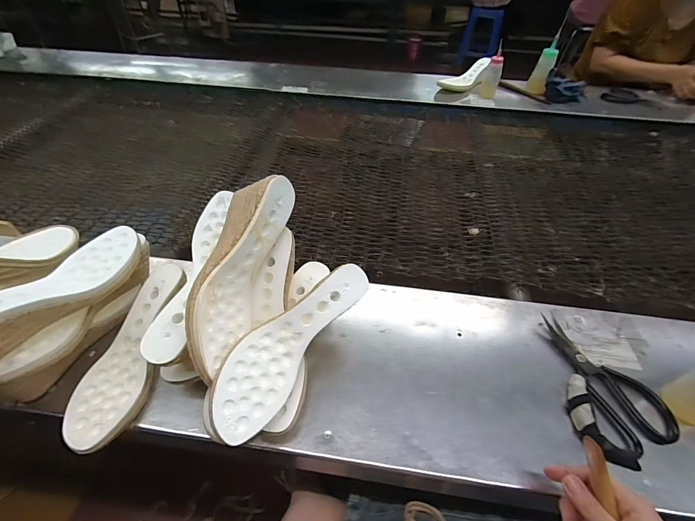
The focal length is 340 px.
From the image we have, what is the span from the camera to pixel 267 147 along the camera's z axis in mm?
899

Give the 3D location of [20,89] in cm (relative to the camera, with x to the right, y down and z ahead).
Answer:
(-110.5, -57.9, 113.6)

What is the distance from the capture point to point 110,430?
15.05 inches

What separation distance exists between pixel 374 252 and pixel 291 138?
0.475 metres

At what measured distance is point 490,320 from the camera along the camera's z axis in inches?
20.19

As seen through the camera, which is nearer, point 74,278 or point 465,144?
point 74,278

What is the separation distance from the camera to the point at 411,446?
1.272ft

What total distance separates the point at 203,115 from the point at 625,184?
1169mm

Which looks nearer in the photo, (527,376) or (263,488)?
(527,376)

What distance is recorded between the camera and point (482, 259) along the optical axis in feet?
2.062

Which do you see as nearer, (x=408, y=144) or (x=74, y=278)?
(x=74, y=278)

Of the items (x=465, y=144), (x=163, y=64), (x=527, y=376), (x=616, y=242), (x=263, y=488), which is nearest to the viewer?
(x=527, y=376)

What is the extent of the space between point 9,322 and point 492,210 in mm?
787

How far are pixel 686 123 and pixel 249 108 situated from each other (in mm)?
1363

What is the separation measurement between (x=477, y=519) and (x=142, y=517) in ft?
3.264

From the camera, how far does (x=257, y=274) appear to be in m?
0.414

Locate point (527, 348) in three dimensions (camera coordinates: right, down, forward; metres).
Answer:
(0.258, 0.126, 0.482)

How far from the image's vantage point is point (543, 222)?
0.706 metres

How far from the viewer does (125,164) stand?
84.3cm

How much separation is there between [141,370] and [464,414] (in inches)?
16.16

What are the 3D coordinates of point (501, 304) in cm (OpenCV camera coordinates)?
(24.6, 7.0, 53.4)

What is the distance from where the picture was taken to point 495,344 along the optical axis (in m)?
0.481

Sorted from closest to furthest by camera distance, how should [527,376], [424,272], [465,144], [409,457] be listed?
[409,457]
[527,376]
[424,272]
[465,144]
